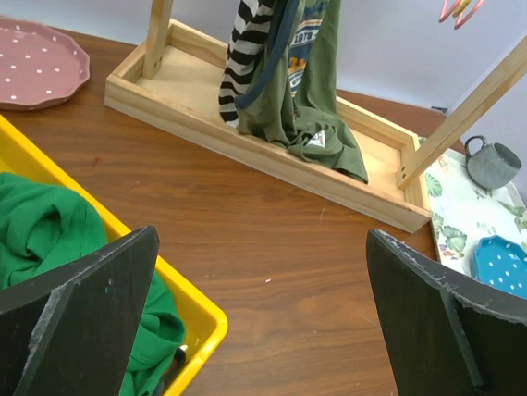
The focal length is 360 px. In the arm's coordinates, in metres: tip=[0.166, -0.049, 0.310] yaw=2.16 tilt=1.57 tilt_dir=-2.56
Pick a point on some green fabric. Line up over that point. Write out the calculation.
Green fabric: pixel (43, 227)
Where the gripper would land: (166, 375)
Gap right in the image ≈ -0.136 m
Gap up in the image ≈ 0.101 m
Image right, in the arm's axes = (cos(yaw), sin(yaw)) = (cos(2.16), sin(2.16)) = (-0.556, 0.831)
Image up, in the arm's axes = (-sin(yaw), cos(yaw)) = (-0.831, -0.556)
Move = gap right * image right + gap up * image up = -0.136 * (-0.556, 0.831) + 0.101 * (-0.831, -0.556) = (-0.008, -0.169) m
Target = tip + move = (0.166, -0.049) + (-0.008, -0.169) = (0.158, -0.218) m
Length of the move = sqrt((-0.008)^2 + (-0.169)^2) = 0.169 m
Lined up before moving (within 0.02 m)? 0.169 >= 0.02, so no
